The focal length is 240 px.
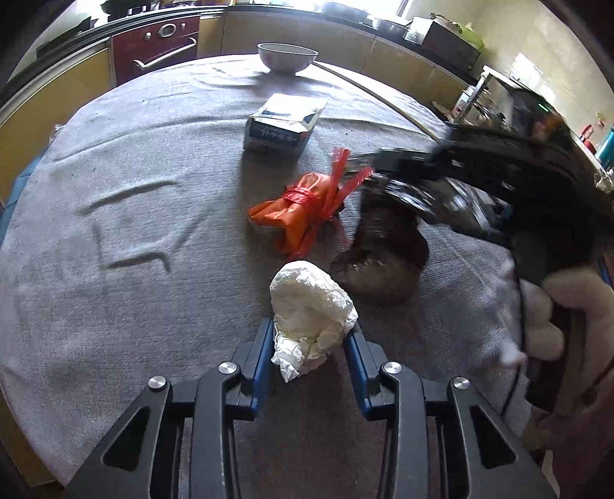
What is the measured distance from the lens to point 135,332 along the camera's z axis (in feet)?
0.358

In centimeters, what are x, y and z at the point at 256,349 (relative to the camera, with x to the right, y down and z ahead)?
(-2.0, 3.5, 9.0)

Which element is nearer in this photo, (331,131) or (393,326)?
(393,326)

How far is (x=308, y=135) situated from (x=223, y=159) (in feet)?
0.259

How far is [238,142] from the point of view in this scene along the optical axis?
20.5cm

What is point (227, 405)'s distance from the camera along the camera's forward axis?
6.4 centimetres

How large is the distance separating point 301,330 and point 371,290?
6.0cm

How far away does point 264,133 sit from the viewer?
177mm

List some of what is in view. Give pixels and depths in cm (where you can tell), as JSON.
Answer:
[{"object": "carton", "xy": [282, 125], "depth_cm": 17.0}, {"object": "white bowl", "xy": [287, 56]}, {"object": "grey tablecloth", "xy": [114, 268], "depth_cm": 12.2}, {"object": "crumpled white tissue", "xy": [311, 303], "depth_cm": 10.7}, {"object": "dark crinkly plastic bag", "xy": [383, 245], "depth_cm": 14.2}, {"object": "orange plastic bag", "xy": [295, 214], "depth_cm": 14.3}]

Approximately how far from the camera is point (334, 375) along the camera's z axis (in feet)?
0.415

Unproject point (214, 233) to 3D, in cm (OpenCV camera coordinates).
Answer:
(-6.3, -2.1, 15.2)

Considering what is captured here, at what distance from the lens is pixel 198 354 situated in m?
0.115

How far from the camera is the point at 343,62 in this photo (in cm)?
97.6

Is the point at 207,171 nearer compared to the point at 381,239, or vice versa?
the point at 381,239

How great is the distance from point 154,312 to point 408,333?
0.548ft

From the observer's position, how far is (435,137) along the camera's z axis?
0.338 meters

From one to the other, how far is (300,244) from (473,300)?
0.557 feet

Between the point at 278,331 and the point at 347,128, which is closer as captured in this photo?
the point at 278,331
